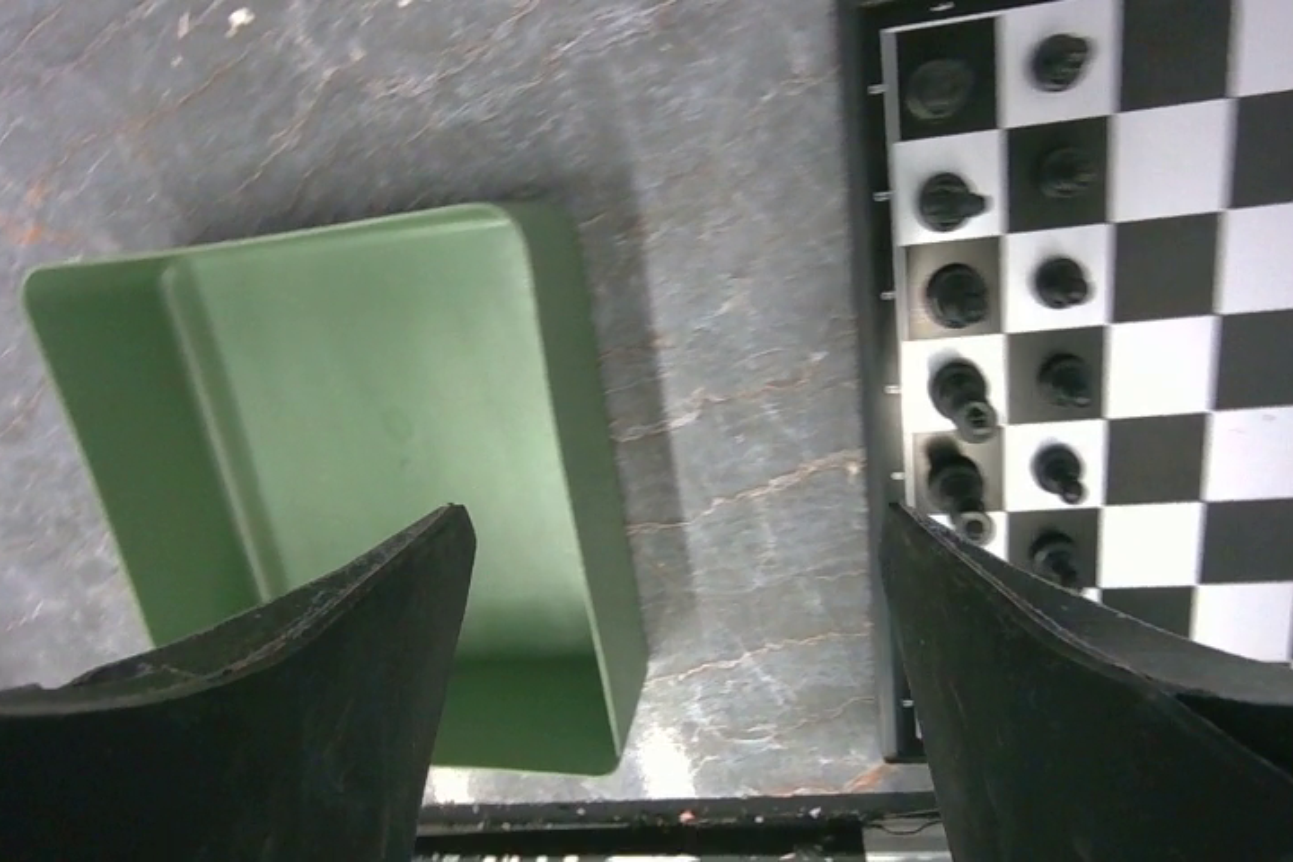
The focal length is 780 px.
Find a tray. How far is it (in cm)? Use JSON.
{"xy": [595, 449], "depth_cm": 28.0}
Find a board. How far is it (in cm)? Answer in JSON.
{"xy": [1290, 358], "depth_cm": 23.9}
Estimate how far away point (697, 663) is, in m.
0.330
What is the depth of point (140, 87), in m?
0.290
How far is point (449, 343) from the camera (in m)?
0.301
